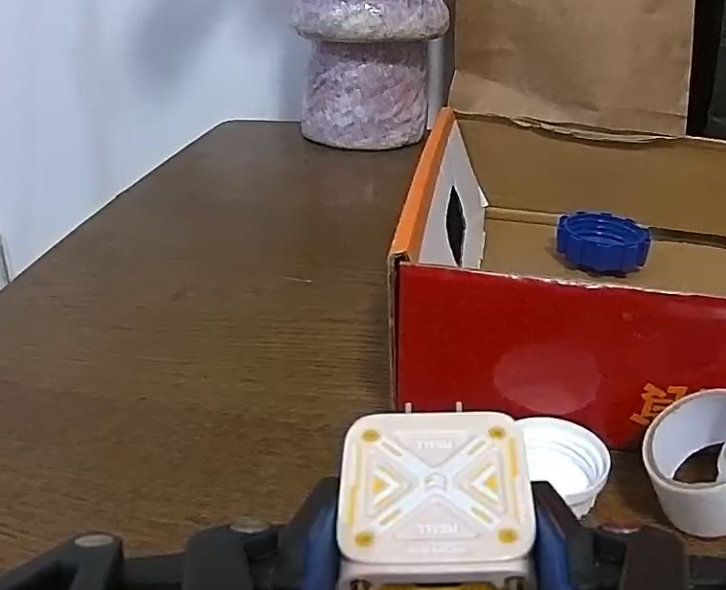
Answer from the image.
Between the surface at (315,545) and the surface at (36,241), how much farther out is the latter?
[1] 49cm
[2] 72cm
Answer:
[2]
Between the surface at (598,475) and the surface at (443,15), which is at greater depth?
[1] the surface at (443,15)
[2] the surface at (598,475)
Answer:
[1]
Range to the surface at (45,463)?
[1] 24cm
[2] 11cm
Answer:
[1]
